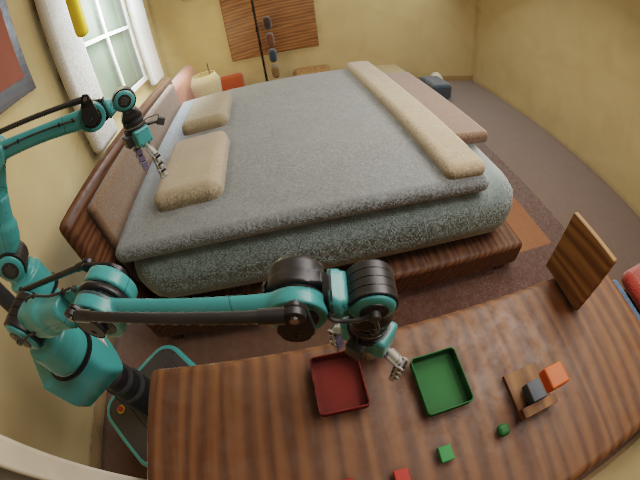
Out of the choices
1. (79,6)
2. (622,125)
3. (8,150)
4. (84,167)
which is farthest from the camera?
(622,125)

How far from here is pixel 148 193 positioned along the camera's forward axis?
1.531 m

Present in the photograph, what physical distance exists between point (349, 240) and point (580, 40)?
10.872ft

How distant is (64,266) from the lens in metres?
1.404

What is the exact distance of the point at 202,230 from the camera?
127.1 cm

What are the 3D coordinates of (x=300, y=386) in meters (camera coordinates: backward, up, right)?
(-0.672, -0.333, -0.044)

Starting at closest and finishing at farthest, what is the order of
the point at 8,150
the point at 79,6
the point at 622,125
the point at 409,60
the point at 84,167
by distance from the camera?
the point at 8,150, the point at 79,6, the point at 84,167, the point at 622,125, the point at 409,60

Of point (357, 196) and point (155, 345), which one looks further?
point (155, 345)

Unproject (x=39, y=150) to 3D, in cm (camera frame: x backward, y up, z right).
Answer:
(-125.3, 50.4, -158.1)

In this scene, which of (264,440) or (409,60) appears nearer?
(264,440)

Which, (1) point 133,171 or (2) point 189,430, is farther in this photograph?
(1) point 133,171

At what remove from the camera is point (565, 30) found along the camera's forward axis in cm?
215.0

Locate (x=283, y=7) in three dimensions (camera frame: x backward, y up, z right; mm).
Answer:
(-3183, 2864, -450)

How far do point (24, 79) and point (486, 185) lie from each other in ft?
8.200

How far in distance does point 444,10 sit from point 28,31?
4.695 m

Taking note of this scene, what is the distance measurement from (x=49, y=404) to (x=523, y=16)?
17.894 feet

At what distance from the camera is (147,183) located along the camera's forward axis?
5.274 feet

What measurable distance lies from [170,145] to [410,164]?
5.030 feet

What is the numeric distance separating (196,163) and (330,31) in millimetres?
3211

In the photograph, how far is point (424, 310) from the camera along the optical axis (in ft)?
5.495

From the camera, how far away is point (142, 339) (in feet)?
5.686

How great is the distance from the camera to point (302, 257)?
422 mm

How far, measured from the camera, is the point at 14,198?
105.0 centimetres
